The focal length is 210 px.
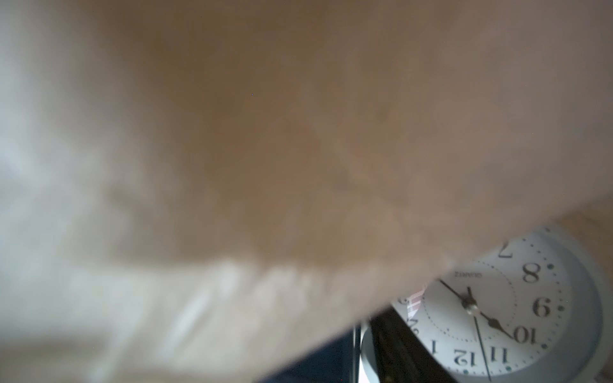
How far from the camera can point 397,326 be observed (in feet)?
0.249

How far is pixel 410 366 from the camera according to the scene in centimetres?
6.3

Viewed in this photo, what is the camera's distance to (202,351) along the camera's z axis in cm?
7.0

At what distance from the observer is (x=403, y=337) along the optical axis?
71 mm

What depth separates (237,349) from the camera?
78 mm

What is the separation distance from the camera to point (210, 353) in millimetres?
66
